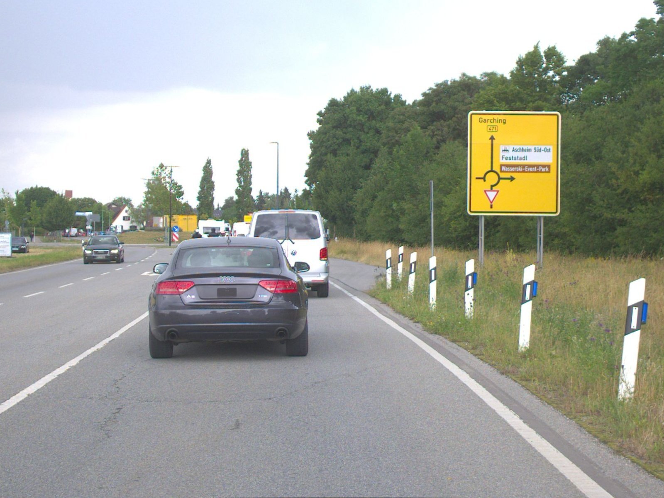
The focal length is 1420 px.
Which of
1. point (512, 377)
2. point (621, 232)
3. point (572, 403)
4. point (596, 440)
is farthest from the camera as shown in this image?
point (621, 232)

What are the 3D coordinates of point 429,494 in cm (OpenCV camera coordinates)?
(56, 138, 807)

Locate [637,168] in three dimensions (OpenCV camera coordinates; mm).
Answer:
(10408, -2735, 48419)

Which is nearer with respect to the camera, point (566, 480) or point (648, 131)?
point (566, 480)

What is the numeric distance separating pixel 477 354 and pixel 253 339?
289 centimetres

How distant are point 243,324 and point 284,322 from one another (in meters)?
0.46

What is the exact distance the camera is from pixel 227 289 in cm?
1531

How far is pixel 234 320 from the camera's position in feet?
50.3

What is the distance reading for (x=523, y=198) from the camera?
40392mm

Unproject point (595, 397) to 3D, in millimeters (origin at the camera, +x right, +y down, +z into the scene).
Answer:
(2315, 1297, 12506)

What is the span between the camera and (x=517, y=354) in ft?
52.9

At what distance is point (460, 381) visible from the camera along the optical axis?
45.5 ft

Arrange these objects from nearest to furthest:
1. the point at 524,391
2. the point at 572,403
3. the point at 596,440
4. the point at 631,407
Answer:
the point at 596,440 < the point at 631,407 < the point at 572,403 < the point at 524,391

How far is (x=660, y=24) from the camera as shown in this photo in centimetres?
7728

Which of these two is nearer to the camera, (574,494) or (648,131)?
(574,494)

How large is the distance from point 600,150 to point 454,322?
3958 centimetres

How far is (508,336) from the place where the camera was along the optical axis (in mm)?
19245

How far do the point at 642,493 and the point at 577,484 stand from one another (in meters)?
0.41

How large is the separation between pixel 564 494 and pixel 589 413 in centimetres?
332

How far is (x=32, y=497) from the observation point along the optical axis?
7952 mm

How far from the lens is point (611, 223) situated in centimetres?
5069

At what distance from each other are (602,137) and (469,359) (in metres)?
43.4

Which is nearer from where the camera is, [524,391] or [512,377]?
[524,391]
